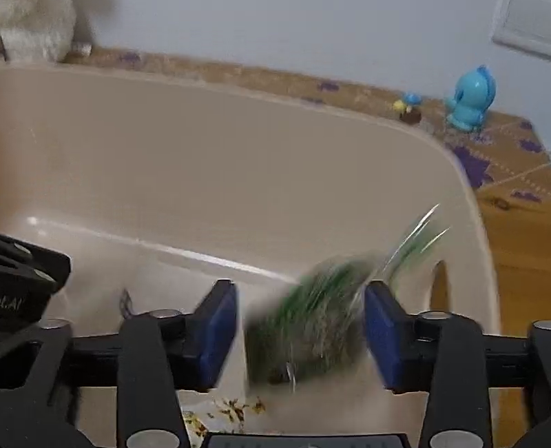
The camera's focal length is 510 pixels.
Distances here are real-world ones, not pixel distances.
how far the point at x=473, y=152 from the point at x=490, y=187
Around 6.4 cm, point to point.
The point at x=178, y=344 or the point at x=473, y=152: which one is nearer the camera?
The point at x=178, y=344, it seems.
What depth would a depth sensor at the camera report for the point at x=2, y=120?
Estimated at 29.3 cm.
Could you check which is nearer to the camera, the point at x=136, y=262 or the point at x=417, y=305?
The point at x=417, y=305 is nearer.
Estimate how far from the lens the point at x=490, y=187 is.
43.9 cm from the camera.
